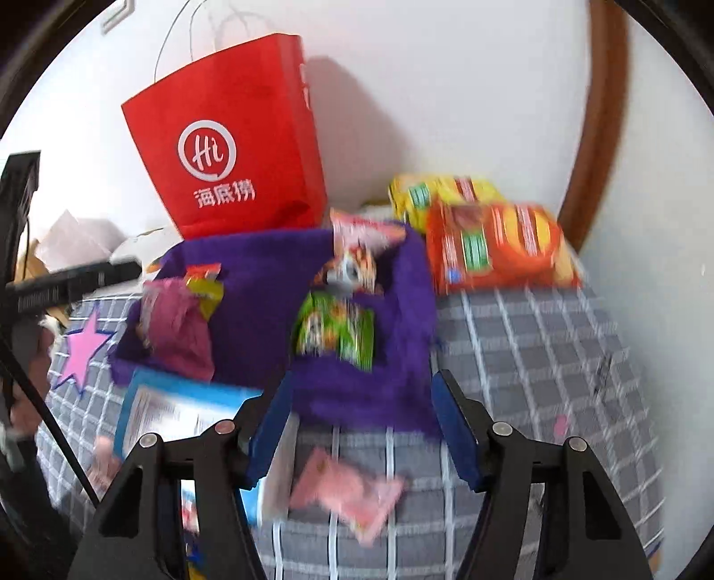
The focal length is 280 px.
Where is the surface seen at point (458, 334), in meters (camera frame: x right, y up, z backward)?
(0.091, -0.030, -0.248)

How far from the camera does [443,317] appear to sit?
0.262 meters

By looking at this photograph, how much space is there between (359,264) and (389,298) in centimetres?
4.6

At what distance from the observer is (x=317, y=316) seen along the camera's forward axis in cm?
21.4

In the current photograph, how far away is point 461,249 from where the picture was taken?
0.266 m

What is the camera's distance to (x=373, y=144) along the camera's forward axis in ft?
1.208

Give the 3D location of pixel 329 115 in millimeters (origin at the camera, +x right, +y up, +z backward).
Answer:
(-49, 273, -331)

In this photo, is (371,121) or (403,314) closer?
(403,314)

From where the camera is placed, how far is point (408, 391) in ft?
0.607

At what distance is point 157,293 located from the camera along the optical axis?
219 mm

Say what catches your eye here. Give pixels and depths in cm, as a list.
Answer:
- purple cloth (267, 277): 31.2 cm
- light pink packet (348, 495): 16.5 cm
- green packet (335, 330): 21.5 cm

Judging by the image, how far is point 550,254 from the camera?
0.255 m

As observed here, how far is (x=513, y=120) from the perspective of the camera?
316 millimetres

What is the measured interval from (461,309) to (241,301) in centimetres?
24.0

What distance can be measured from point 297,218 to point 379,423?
26.7 centimetres

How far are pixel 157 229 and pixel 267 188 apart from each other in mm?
352

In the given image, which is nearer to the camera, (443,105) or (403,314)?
(403,314)

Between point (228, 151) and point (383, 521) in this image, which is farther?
point (228, 151)
